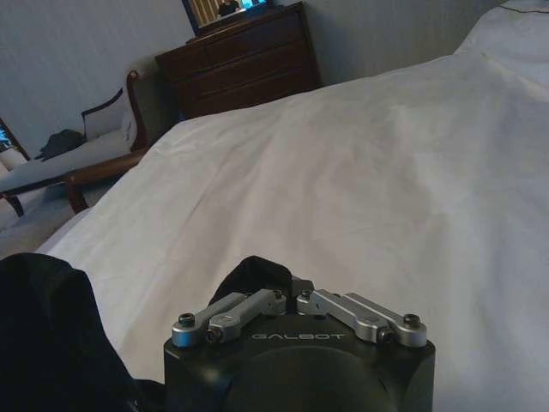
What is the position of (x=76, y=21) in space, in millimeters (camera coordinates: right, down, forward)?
(-1677, -1632, 2880)

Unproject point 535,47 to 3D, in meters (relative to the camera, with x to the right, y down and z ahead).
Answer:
(0.561, -0.344, 0.704)

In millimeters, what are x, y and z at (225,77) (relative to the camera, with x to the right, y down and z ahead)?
(-341, -1000, 2531)

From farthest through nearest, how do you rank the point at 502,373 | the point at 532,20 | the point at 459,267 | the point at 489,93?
1. the point at 532,20
2. the point at 489,93
3. the point at 459,267
4. the point at 502,373

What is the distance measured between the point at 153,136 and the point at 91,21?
119.9 centimetres

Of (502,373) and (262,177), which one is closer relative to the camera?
(502,373)

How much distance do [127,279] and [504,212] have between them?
485mm

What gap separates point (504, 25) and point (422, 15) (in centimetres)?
207.4

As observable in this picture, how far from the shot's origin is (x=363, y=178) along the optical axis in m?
0.520

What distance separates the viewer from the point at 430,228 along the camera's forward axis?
37.8 centimetres

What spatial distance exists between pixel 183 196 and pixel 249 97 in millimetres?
2097

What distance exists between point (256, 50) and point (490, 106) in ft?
7.000

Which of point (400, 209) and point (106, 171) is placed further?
point (106, 171)

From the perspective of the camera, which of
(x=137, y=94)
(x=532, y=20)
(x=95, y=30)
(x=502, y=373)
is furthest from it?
(x=95, y=30)

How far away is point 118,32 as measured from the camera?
2887mm

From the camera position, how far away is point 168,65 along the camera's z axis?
252.8 cm

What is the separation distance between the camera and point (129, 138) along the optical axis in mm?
2699

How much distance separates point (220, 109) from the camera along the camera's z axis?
2.660 metres

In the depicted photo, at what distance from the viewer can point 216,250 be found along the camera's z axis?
1.592 ft

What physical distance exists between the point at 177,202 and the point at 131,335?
0.315 meters

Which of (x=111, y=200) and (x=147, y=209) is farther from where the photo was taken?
(x=111, y=200)

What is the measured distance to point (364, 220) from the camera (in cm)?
43.3

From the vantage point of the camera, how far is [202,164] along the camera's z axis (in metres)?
0.800
